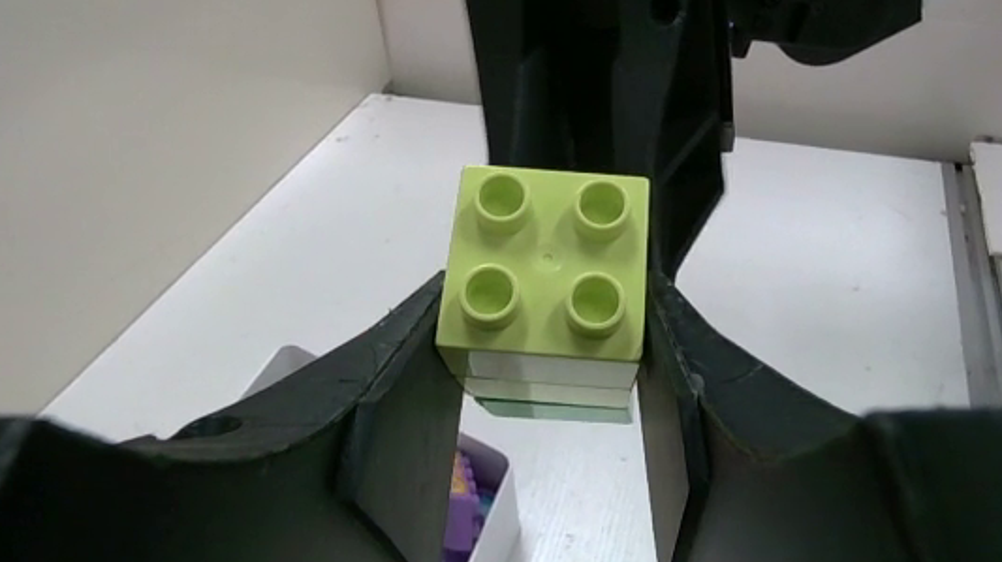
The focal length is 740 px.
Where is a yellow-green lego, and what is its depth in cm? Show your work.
Pixel: (551, 243)
Edge pixels: (537, 382), (549, 172)
Size in pixels = sqrt((549 - 537)**2 + (382 - 172)**2) = 210 px
Physical size ~ 3.4 cm
Depth = focal length * physical size / size in pixels = 740 * 3.4 / 210 = 12.0 cm
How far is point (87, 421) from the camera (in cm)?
56.6
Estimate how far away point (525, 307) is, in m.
0.113
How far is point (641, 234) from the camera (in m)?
0.118
